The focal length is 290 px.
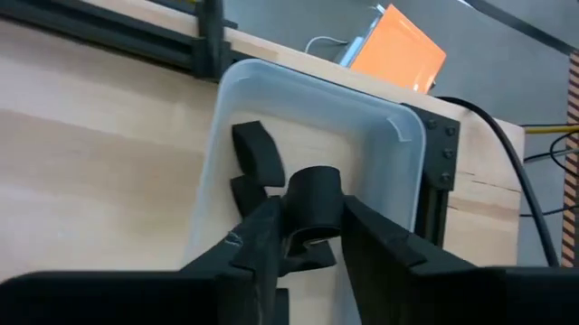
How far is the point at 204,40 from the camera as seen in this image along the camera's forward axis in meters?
0.19

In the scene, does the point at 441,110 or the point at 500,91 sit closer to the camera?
the point at 441,110

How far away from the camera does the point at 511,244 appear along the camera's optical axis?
28.8cm

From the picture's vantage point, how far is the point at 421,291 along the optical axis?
5.5 centimetres

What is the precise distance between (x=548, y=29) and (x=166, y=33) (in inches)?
86.77

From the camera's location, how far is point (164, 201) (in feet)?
0.64

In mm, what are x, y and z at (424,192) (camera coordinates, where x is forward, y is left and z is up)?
(238, -111, -27)

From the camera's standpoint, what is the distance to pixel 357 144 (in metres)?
0.24

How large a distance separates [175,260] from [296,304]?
0.09 m

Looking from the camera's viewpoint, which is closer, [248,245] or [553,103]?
[248,245]

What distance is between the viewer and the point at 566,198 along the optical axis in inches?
62.13

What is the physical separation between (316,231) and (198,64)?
0.15m

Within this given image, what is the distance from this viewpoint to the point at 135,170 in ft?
0.63

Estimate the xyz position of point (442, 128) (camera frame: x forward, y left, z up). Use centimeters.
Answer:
(23.9, -12.6, 2.6)

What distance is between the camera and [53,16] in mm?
174

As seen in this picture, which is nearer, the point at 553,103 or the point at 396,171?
the point at 396,171

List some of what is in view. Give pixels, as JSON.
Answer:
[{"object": "clear rectangular plastic basket", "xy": [403, 135]}, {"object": "wide band", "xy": [312, 203]}]

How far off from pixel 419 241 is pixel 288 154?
6.18 inches
